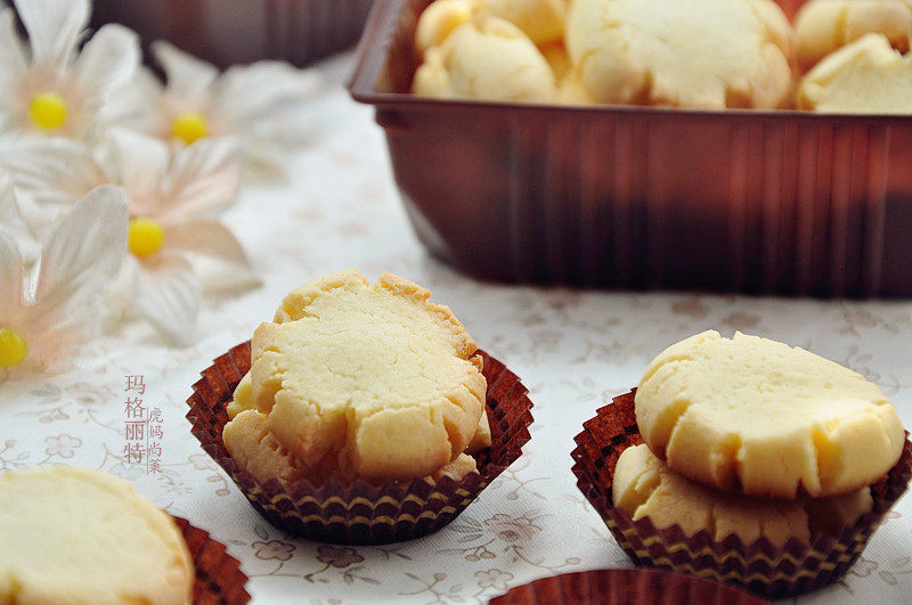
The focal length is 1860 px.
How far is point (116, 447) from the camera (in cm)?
33.8
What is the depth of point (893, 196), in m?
0.365
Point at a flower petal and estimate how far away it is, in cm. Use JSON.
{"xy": [83, 253], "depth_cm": 34.3}
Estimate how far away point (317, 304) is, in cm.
32.1
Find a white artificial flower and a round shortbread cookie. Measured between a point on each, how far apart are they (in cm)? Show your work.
White artificial flower: at (227, 105), depth ~ 43.7 cm
Round shortbread cookie: at (766, 418), depth ~ 28.9 cm
Gap across the image ~ 12.1 cm
Depth gap = 43.7 - 28.9 = 14.8 cm
Total distance = sqrt(gap across the image**2 + depth gap**2) = sqrt(12.1**2 + 14.8**2) = 19.1 cm
